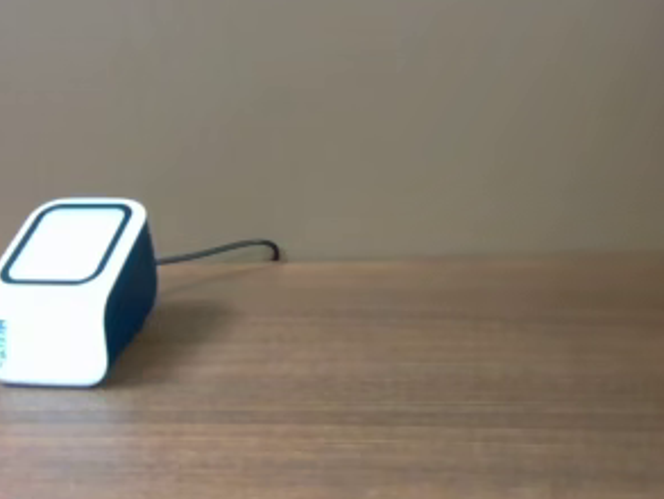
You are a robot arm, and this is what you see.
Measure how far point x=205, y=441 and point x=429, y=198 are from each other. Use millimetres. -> It's about 289 millimetres.
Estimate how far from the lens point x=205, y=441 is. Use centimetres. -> Its depth is about 42 centimetres.
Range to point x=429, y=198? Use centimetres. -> Around 61 centimetres.
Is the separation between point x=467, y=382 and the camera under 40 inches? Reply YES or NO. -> YES
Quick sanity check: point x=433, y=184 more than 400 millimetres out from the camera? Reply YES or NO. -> YES
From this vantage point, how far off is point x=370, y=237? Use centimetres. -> Close to 63 centimetres.
